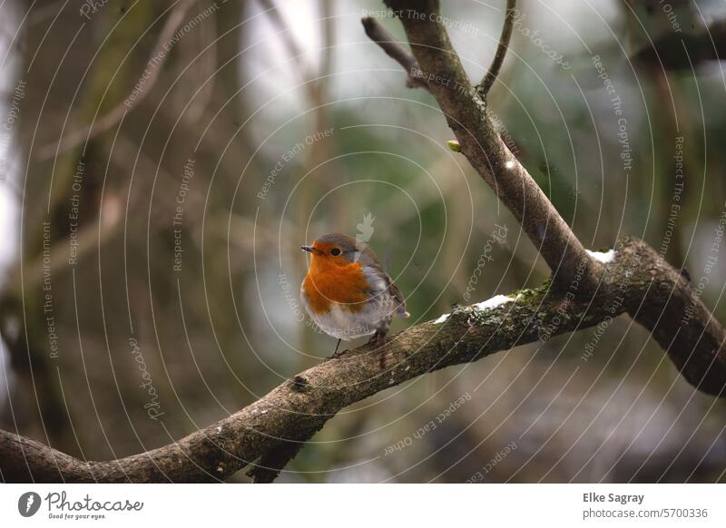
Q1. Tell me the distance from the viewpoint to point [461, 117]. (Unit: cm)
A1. approx. 70.1 cm

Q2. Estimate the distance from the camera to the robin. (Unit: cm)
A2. approx. 82.8 cm

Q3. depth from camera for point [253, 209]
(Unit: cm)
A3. approx. 108.9 cm

